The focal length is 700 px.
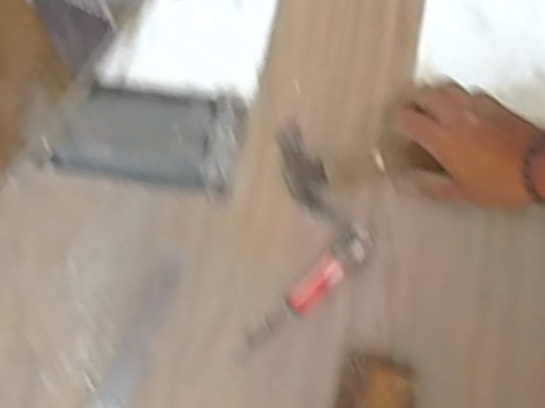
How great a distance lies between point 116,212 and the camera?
0.680 m

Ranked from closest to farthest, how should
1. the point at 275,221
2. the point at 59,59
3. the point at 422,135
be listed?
the point at 422,135
the point at 275,221
the point at 59,59

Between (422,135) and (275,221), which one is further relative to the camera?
(275,221)

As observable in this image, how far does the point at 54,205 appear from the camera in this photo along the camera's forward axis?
682 mm

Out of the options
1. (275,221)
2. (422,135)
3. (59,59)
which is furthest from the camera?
(59,59)

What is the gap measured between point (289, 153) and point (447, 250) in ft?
0.578

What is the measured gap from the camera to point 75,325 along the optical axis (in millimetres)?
641

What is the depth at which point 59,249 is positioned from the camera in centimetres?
66.5

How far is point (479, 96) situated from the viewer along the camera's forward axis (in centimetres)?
60.5

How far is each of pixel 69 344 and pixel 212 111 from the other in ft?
0.882

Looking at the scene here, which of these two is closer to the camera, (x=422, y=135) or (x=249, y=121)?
(x=422, y=135)

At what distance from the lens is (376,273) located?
643 millimetres

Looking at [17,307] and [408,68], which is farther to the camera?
[408,68]

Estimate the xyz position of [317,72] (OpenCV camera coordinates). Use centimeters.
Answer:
(4.6, -13.4, 70.9)

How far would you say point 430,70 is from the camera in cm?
70.9

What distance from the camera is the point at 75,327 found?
64.0cm

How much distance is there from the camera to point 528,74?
70.9 cm

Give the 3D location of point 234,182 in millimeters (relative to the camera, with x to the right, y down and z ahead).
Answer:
(-37, -21, 685)

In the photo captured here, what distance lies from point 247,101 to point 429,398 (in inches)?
13.34

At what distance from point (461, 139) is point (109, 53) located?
1.258 feet

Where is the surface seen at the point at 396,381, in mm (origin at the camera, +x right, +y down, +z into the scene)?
(102, 146, 571)

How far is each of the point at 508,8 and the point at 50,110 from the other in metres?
0.489

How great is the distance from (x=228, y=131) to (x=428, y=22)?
24.0 cm
